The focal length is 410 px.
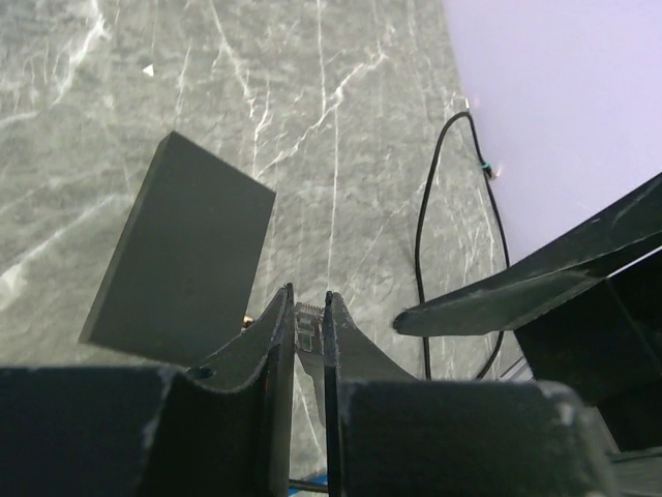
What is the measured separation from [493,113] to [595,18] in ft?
0.648

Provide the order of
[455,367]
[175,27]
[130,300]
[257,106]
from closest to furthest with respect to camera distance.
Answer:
[130,300]
[175,27]
[257,106]
[455,367]

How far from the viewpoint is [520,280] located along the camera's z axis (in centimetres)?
14.8

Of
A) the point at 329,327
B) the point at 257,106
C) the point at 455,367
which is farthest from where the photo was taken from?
the point at 455,367

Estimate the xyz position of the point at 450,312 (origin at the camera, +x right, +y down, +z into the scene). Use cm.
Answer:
(4.7, 2.4, 15.7)

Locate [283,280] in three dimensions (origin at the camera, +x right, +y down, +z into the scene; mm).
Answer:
(-43, 27, 378)

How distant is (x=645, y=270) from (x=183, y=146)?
28.9 centimetres

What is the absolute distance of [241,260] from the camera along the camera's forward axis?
0.319 metres

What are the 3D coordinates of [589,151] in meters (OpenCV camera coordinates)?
(0.425, -0.163, 0.656)

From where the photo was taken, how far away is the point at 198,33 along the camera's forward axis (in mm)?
361

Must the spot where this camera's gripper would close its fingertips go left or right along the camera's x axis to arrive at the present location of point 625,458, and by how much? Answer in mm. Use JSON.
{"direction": "right", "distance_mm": 95}

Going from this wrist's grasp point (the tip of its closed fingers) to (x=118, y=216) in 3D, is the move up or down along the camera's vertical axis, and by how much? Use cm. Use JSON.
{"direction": "up", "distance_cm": 4.2}

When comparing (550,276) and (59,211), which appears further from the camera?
(59,211)

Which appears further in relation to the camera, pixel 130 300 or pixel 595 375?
pixel 130 300

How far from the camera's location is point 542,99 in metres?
0.693

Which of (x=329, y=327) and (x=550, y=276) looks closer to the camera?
(x=329, y=327)

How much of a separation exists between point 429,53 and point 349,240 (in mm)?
429

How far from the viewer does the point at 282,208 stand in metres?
0.393

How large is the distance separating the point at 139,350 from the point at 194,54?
0.256 metres

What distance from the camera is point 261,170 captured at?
0.383 m

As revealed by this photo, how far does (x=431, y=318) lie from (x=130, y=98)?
0.281 metres

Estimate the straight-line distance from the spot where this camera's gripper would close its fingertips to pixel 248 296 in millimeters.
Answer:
179

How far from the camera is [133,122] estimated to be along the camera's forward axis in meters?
0.305

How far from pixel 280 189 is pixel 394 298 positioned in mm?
196

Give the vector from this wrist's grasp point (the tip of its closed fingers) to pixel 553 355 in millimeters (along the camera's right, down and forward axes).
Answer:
(104, 28, 27)

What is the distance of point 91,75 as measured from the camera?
29.0cm

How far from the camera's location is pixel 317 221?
422 mm
